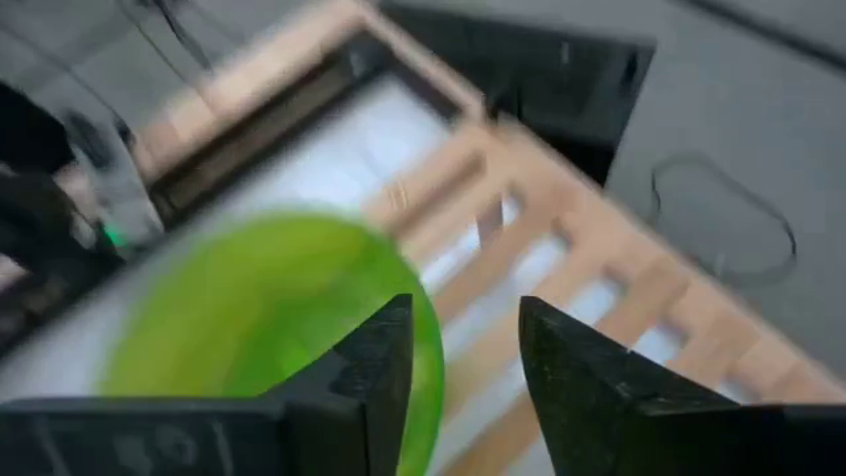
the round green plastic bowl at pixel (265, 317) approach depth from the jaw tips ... 3.3 cm.
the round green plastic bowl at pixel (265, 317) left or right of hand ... Left.
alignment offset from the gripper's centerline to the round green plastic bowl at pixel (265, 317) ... Left 6.7 cm and down 2.1 cm.
